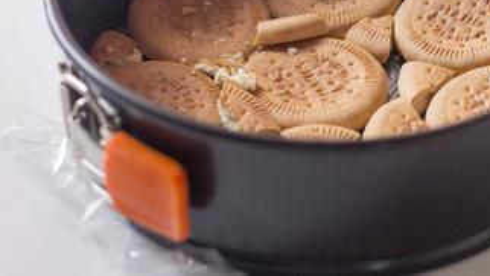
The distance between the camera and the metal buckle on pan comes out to 71 cm.
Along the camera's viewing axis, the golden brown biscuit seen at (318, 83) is 78 cm out.
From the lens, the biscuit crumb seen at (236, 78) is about 78 cm away.
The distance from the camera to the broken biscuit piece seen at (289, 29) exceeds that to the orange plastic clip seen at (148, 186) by 12 cm.
